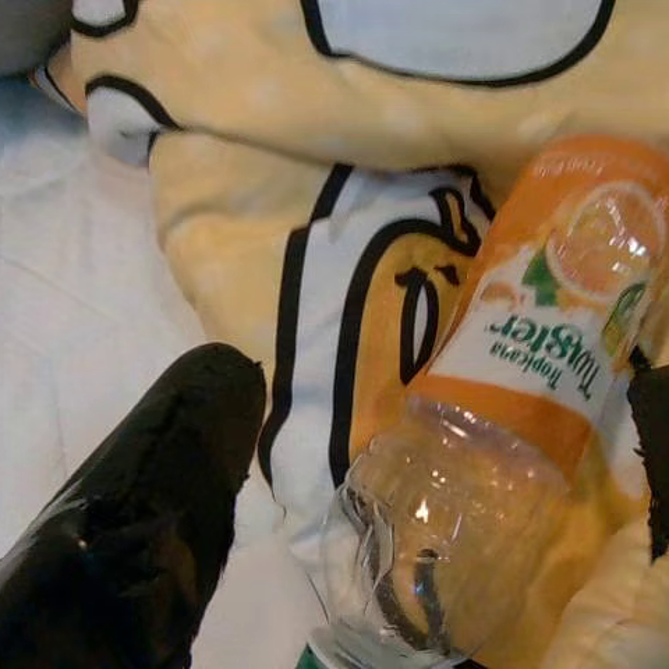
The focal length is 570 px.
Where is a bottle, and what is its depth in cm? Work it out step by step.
Pixel: (441, 519)
Edges: (415, 378), (582, 456)
Size in the image = √((582 - 415)² + (456 - 378)²) = 184 px
Physical size ≈ 5.0 cm
Distance = focal length · physical size / size in the image = 570 · 5.0 / 184 = 15.5 cm
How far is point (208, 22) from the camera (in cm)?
18.2
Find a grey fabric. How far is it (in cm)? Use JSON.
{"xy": [7, 35], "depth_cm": 24.3}
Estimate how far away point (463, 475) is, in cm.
14.3
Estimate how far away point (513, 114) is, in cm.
19.1
